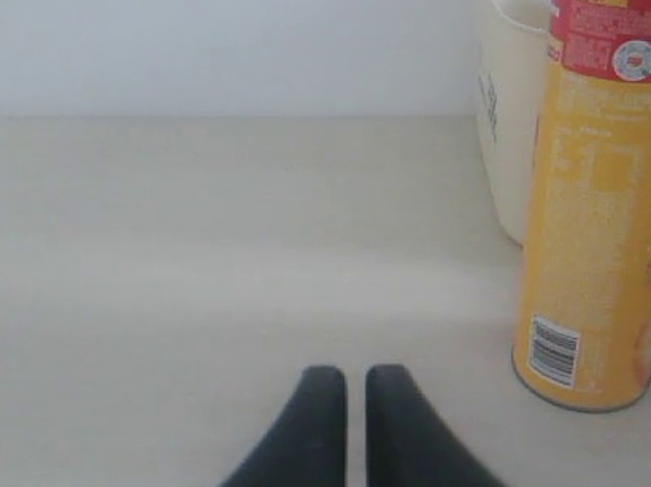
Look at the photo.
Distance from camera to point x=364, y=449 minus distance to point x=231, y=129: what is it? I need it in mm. -558mm
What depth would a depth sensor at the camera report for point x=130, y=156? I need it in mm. 629mm
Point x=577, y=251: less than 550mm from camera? yes
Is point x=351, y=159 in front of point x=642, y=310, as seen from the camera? no
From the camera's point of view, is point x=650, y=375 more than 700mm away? no
